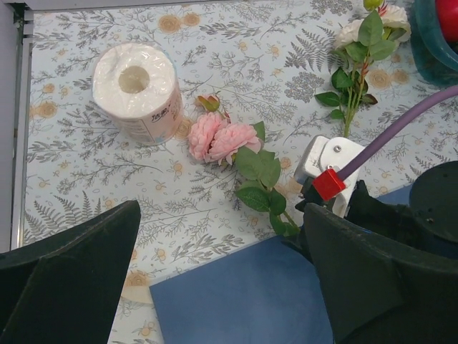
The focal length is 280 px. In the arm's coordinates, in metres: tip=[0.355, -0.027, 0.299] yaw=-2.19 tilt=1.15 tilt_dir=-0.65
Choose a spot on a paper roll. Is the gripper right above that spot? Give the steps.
Paper roll: at (136, 89)
Going straight down, the gripper lands at: (209, 238)
Offset right in the image ≈ -0.099 m
Offset up in the image ≈ 0.179 m
Image right, in the arm's axes = (cos(yaw), sin(yaw)) = (cos(-2.19), sin(-2.19)) = (-0.580, -0.814)
Image up, in the arm's axes = (-sin(yaw), cos(yaw)) = (0.814, -0.580)
Move = offset right · image right + offset up · image up = -0.099 · (-0.580, -0.814) + 0.179 · (0.814, -0.580) = (0.203, -0.023) m
Goal = tip + move = (0.355, -0.027) + (0.203, -0.023) = (0.558, -0.050) m
Distance to move = √(0.203² + (-0.023)²) = 0.204 m
Lined up (within 0.02 m)? 0.204 ≥ 0.02, so no
